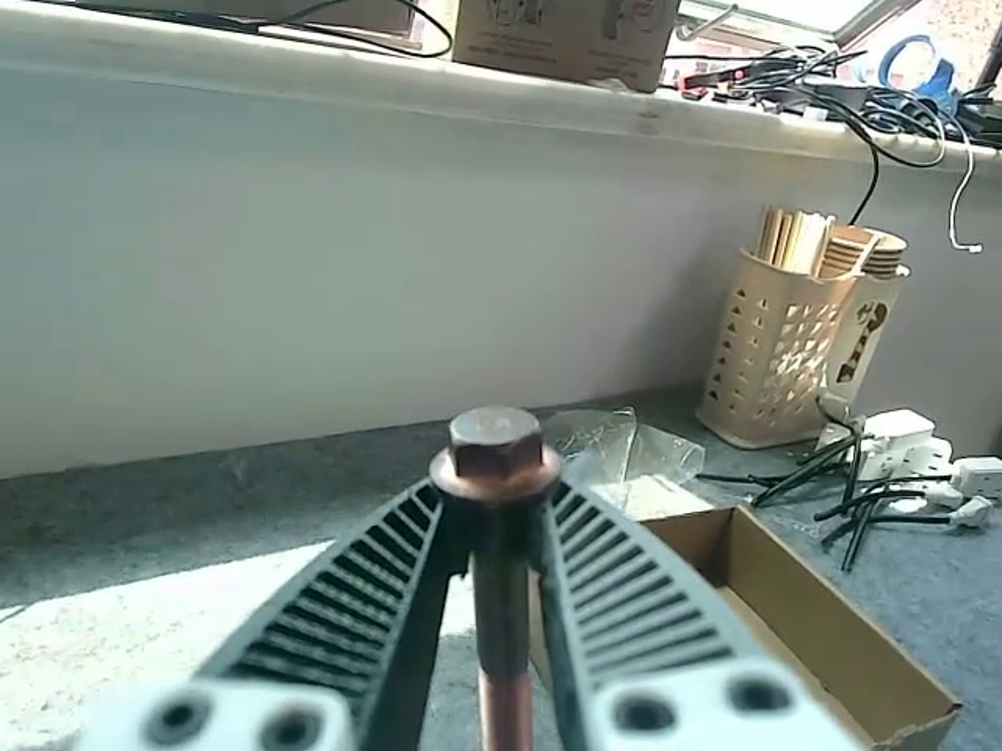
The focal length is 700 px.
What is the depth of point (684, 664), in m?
0.082
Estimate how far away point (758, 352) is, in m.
0.584
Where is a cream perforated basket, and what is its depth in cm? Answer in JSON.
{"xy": [780, 319], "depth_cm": 56.7}
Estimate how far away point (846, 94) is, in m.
0.694
